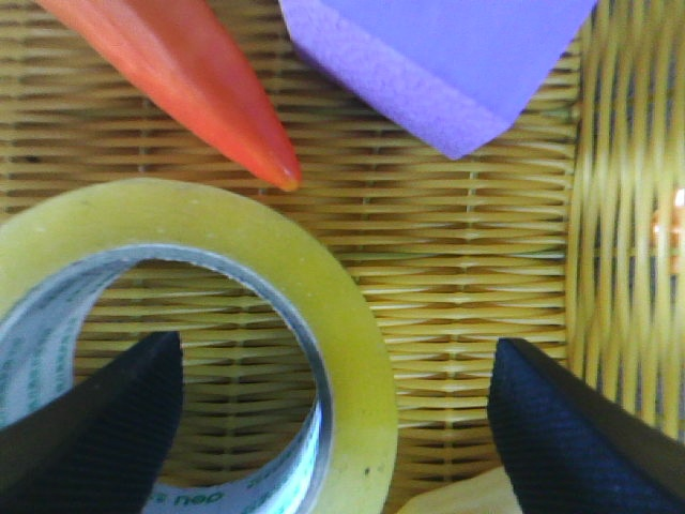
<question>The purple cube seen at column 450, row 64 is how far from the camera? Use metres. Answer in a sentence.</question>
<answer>The estimated depth of the purple cube seen at column 450, row 64 from the camera is 0.110 m.</answer>
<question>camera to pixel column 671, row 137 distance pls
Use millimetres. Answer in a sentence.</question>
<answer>Along the camera's viewing axis, pixel column 671, row 137 is 149 mm out.</answer>
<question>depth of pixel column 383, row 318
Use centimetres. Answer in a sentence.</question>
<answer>Pixel column 383, row 318 is at a depth of 17.4 cm.</answer>
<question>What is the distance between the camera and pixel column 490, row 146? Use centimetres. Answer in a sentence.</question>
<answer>Measured from the camera, pixel column 490, row 146 is 17.4 cm away.</answer>
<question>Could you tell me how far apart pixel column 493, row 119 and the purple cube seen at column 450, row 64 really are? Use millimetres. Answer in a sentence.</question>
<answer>The distance separating pixel column 493, row 119 and the purple cube seen at column 450, row 64 is roughly 15 mm.</answer>
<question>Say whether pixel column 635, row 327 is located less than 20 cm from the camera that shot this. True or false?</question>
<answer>True</answer>
